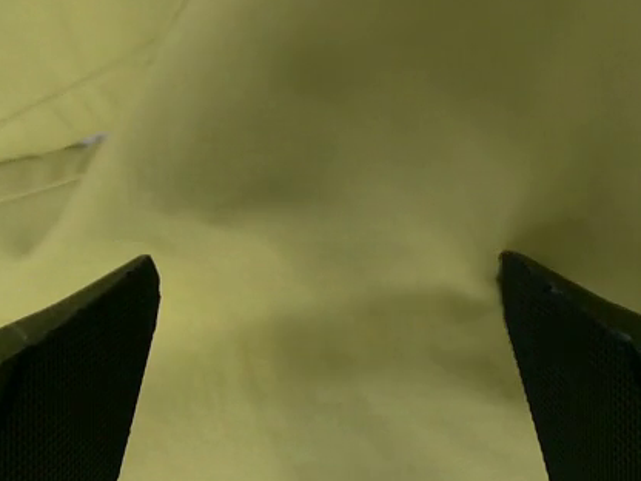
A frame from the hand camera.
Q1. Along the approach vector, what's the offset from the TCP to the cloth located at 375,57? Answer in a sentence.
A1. The remaining forward travel before the fingers are even with the cloth located at 375,57 is 3.7 centimetres.

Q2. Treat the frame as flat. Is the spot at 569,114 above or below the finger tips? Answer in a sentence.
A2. In the frame, the spot at 569,114 is above the finger tips.

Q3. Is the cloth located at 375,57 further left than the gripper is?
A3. no

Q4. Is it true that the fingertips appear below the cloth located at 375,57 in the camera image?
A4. Yes.

